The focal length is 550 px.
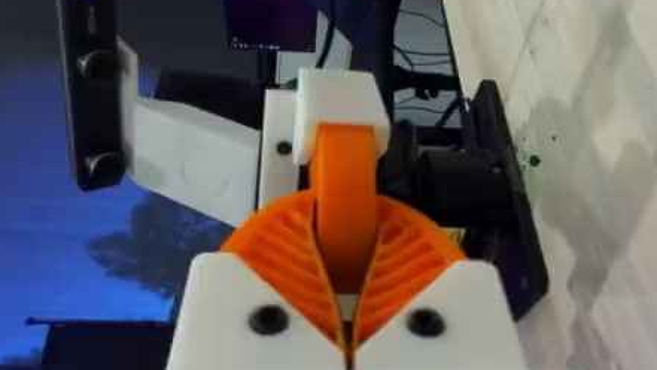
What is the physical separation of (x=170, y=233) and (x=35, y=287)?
594mm

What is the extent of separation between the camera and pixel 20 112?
8.818 ft

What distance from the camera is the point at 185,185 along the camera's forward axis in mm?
319

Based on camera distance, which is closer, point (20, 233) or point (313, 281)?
point (313, 281)

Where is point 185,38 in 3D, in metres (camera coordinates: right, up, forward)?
(-0.810, 0.834, 3.081)

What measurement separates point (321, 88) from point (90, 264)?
2465mm

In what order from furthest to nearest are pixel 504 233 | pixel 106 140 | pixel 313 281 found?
pixel 504 233 → pixel 106 140 → pixel 313 281

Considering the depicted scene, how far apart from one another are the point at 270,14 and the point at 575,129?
1827mm

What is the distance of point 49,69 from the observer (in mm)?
2816

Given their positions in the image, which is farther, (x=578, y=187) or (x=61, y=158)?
(x=61, y=158)

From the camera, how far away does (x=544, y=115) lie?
15.23 inches

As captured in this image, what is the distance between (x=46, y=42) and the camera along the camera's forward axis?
2882 millimetres

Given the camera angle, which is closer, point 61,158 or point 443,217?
point 443,217

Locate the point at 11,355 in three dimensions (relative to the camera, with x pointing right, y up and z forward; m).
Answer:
(-1.280, -0.689, 2.231)

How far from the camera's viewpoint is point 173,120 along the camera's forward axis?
1.006 ft

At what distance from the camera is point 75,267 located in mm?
2407

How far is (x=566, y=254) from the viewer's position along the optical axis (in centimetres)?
35.0

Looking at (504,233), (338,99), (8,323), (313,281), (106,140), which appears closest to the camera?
(313,281)

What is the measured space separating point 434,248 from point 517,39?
0.33 m

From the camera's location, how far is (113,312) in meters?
2.34

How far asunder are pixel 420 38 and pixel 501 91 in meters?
2.20

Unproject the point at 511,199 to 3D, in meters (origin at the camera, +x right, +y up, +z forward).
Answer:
(0.138, -0.011, 0.409)

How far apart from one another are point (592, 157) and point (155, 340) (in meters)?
1.80
